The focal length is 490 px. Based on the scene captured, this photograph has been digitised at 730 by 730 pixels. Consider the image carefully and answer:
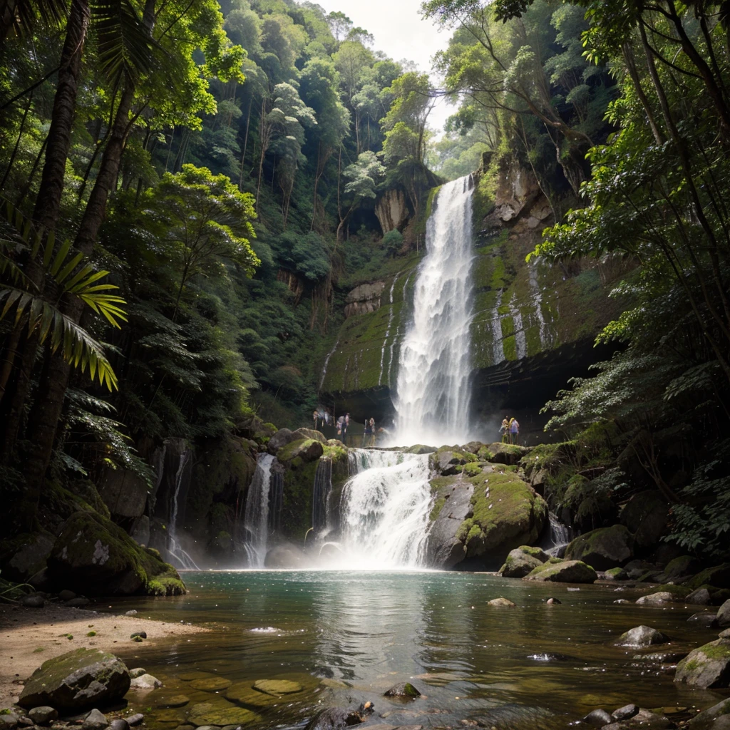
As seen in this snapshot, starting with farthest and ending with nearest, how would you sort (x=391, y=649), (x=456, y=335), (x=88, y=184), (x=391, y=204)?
(x=391, y=204) → (x=456, y=335) → (x=88, y=184) → (x=391, y=649)

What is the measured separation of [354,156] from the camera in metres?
41.9

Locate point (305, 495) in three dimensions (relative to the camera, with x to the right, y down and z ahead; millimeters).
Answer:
(-2023, 4446, 16688)

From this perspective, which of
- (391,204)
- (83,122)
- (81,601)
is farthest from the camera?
(391,204)

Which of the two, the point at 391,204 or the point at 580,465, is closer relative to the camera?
the point at 580,465

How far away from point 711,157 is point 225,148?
2965 cm

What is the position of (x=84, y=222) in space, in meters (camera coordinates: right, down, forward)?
(-3.58, -1.82, 6.26)

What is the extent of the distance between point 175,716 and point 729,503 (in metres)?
6.94

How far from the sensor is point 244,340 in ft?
84.7

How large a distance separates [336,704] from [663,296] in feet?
27.8

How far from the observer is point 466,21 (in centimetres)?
2111

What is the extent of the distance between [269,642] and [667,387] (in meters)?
7.19

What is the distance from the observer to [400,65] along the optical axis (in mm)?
44312

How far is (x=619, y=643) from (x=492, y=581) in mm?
5755

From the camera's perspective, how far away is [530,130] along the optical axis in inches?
973

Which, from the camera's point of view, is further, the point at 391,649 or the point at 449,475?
the point at 449,475

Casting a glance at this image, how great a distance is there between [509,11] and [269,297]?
84.7ft

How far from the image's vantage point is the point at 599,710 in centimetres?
260

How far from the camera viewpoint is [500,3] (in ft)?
16.5

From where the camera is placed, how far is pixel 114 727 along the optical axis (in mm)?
2324

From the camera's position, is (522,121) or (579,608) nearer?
(579,608)

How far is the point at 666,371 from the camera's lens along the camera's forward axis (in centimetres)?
877

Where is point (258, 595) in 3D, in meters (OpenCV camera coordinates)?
(-1.67, 3.61, 7.69)
